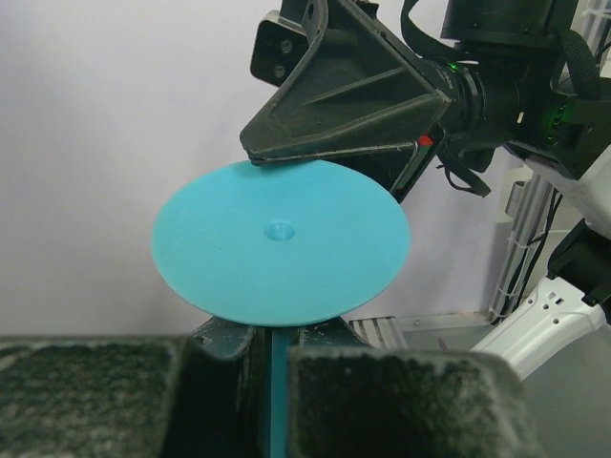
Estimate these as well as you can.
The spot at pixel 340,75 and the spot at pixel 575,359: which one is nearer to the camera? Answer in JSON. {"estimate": "spot at pixel 340,75"}
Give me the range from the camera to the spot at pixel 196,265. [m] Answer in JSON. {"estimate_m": 0.094}
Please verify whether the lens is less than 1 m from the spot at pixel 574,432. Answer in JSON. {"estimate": true}
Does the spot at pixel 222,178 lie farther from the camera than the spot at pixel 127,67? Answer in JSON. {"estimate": false}
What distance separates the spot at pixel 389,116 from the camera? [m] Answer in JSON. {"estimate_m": 0.142}
